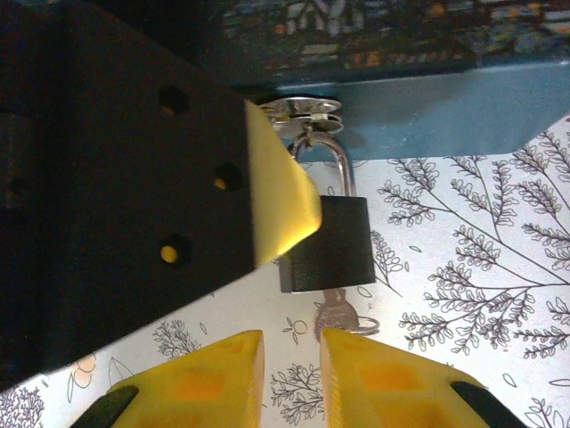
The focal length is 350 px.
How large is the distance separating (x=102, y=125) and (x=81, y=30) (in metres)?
0.016

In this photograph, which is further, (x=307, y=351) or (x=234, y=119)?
(x=307, y=351)

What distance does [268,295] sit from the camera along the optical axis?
0.152 meters

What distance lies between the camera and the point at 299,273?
10.4cm

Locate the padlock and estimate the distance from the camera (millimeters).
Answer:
[329,243], 106 millimeters

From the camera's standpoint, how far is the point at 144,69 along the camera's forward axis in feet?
0.191

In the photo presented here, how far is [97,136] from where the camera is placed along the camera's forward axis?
52mm

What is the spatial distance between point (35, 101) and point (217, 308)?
0.119 metres

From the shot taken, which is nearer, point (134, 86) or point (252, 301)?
point (134, 86)

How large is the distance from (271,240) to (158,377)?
0.114ft

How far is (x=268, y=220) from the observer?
0.069 m

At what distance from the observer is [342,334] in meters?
0.085

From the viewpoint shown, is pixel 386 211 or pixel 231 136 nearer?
pixel 231 136

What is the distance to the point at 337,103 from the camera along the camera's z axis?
3.59 inches

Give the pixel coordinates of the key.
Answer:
[337,314]

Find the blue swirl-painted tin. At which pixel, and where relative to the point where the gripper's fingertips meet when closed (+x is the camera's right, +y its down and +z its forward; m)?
(427,117), offset (0.040, -0.064, 0.009)

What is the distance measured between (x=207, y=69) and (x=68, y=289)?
0.210 ft

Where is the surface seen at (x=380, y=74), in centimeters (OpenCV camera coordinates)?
(2.1, -3.2, 7.9)

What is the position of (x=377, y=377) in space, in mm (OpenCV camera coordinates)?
(19, 34, 72)

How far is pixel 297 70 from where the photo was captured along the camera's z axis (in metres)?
0.083
